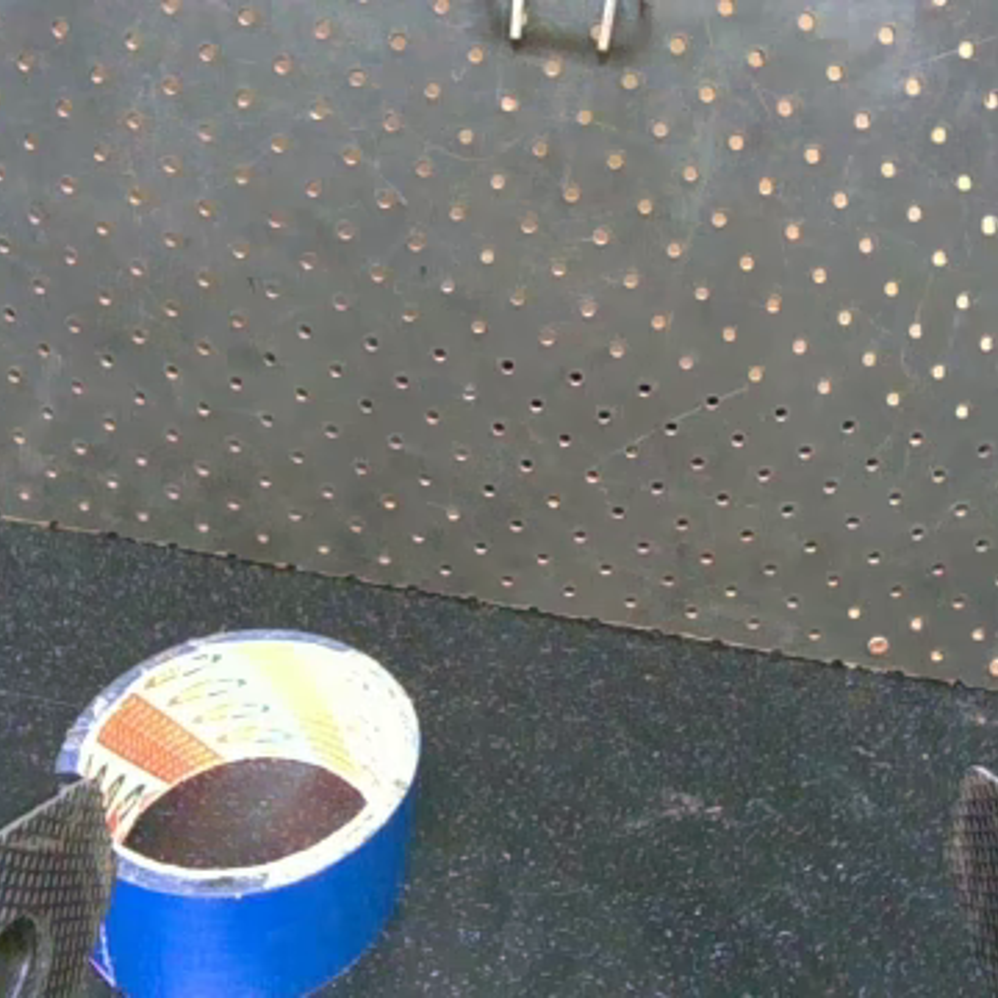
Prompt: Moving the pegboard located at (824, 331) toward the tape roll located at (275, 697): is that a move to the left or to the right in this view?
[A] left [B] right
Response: A

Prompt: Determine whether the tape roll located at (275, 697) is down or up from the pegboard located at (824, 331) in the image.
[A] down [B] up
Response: A

